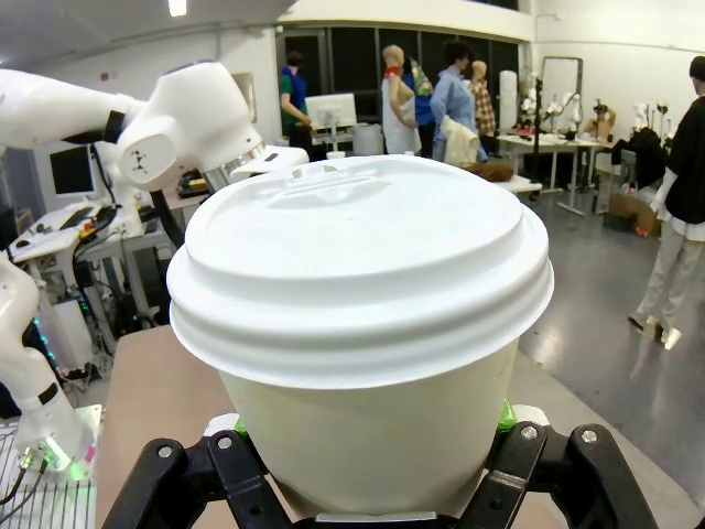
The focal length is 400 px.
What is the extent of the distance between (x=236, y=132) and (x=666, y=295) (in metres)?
2.718

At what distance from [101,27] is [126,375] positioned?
5051mm

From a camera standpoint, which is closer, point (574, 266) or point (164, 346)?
point (164, 346)

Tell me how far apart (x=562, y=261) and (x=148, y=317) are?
10.455 feet

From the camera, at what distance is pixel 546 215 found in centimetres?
425.2

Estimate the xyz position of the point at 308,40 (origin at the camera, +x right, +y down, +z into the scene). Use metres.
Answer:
(-0.677, -3.644, 5.513)

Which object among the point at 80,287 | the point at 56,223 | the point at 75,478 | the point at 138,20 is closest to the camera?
the point at 75,478

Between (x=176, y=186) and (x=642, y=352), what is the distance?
2.985 m

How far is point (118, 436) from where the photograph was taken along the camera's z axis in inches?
22.47

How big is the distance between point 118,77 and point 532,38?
7.360 metres

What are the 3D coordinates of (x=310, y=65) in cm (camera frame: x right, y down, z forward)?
(-66.0, -325.1, 567.4)

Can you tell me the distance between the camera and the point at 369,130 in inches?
181.96

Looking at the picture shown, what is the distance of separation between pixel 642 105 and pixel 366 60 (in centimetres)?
419.3

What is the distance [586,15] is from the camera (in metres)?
4.898

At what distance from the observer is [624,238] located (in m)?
3.555

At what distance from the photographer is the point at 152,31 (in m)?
4.526

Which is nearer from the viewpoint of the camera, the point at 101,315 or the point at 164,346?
the point at 164,346

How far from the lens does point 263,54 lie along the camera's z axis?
17.873 feet

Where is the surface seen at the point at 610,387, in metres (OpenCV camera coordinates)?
(1.381, 0.606, 1.776)

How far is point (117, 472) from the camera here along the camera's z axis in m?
0.502

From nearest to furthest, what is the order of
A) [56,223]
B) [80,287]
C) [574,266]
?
[80,287] → [56,223] → [574,266]

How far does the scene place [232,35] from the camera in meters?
5.145

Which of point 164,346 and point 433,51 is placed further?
point 433,51
